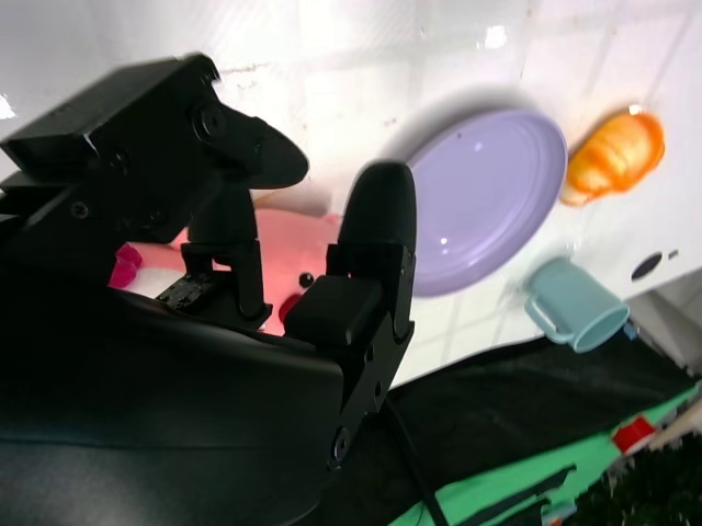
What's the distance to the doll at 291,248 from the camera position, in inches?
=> 13.0 in
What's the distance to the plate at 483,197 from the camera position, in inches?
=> 16.1 in
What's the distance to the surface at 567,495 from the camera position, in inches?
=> 49.7 in
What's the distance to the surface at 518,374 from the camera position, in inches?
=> 37.9 in
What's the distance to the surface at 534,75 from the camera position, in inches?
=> 13.4 in
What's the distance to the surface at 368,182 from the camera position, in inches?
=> 5.2 in
